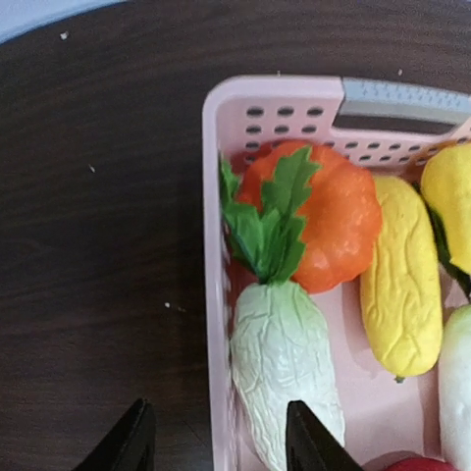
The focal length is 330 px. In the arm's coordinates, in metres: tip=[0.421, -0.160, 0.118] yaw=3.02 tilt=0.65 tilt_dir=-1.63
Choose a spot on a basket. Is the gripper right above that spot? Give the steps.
Basket: pixel (392, 422)
Spot straight below the gripper: (222, 398)
Error right in the image ≈ 0.112 m
Error up in the image ≈ -0.045 m
Image right, in the arm's axes = (cos(yaw), sin(yaw)) = (cos(3.02), sin(3.02)) = (-0.993, 0.121)
Image up, in the arm's axes = (-sin(yaw), cos(yaw)) = (-0.121, -0.993)
Move = error right × image right + error up × image up = 0.112 × (-0.993, 0.121) + (-0.045) × (-0.121, -0.993) = (-0.106, 0.058) m
Goal = tip + move = (0.421, -0.160) + (-0.106, 0.058) = (0.315, -0.102) m
Distance to move = √((-0.106)² + 0.058²) = 0.121 m
Lined up (within 0.02 m)? 0.121 ≥ 0.02, so no
